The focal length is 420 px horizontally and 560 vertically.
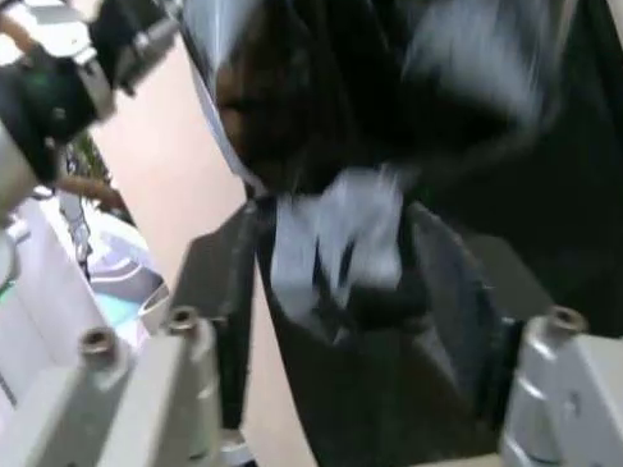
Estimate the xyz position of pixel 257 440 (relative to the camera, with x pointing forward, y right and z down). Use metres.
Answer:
(0.806, -0.106, 0.303)

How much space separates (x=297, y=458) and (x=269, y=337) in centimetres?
20.7

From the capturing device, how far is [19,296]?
1.089m

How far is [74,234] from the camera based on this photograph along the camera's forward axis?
77.88 inches

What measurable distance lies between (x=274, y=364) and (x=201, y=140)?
0.989 feet

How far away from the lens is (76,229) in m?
1.981

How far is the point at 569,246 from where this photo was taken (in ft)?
1.181

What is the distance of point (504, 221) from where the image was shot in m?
0.377

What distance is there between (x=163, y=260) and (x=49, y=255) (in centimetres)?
66.0

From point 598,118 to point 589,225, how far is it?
6.6 centimetres

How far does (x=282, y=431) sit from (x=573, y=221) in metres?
0.559

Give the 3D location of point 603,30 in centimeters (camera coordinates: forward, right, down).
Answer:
(31.0, 21.1, -11.1)

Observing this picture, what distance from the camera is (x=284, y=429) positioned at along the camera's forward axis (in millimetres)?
751

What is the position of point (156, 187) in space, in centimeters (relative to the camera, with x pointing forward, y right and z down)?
(67.9, -25.9, -5.8)

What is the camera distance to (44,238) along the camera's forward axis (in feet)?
3.838

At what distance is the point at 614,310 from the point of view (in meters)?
0.362

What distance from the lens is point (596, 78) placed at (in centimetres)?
32.1

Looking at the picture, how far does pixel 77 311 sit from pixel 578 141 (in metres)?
1.286
